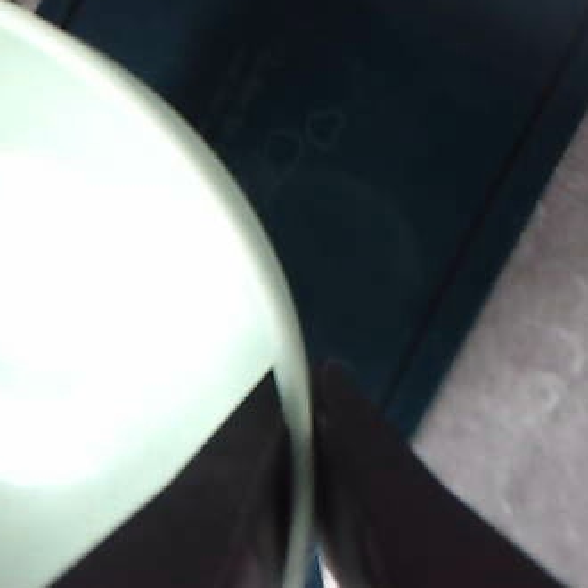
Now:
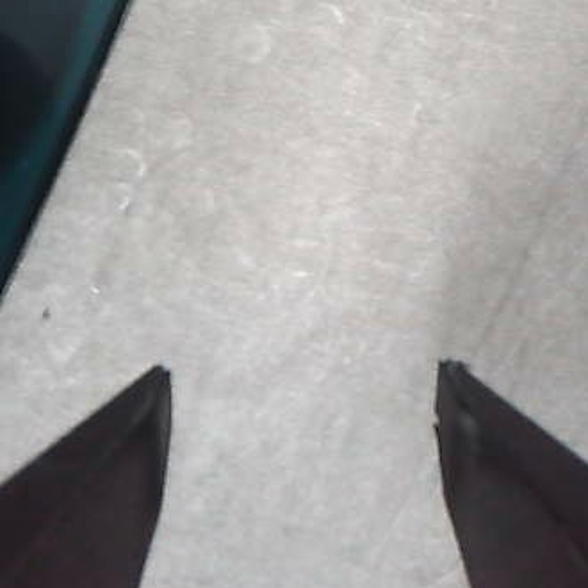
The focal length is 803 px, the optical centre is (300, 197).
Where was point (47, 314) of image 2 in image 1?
hidden
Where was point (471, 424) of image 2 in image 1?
on the gripper
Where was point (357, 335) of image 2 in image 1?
out of view
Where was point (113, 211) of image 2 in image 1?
[536, 409]
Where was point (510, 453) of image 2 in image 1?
on the gripper
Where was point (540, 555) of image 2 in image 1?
on the gripper
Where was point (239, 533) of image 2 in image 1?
out of view
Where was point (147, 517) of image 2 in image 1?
on the gripper
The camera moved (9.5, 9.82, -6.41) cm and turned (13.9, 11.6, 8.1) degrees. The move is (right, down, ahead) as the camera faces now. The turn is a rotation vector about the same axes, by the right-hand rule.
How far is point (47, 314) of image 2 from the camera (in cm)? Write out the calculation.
Same point in image 1: hidden, so can't triangulate
Depth ≈ 26.4 cm
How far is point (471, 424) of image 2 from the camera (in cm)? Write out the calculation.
Same point in image 1: it moves with the camera, so can't triangulate
Depth ≈ 10.3 cm
